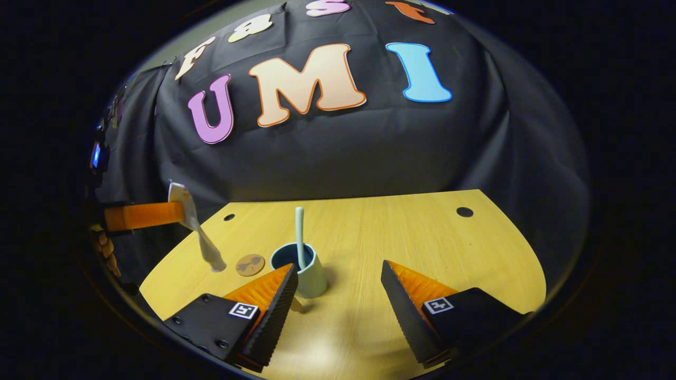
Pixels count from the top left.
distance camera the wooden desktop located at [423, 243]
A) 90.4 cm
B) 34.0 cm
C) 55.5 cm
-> B
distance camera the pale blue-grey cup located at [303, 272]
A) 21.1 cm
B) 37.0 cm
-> A
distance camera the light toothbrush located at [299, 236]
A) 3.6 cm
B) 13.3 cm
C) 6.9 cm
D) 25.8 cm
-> D
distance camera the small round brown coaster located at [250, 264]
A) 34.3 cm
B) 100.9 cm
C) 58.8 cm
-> A
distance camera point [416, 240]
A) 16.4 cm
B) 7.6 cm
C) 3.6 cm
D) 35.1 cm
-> D
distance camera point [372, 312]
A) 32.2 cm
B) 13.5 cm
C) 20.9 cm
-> C
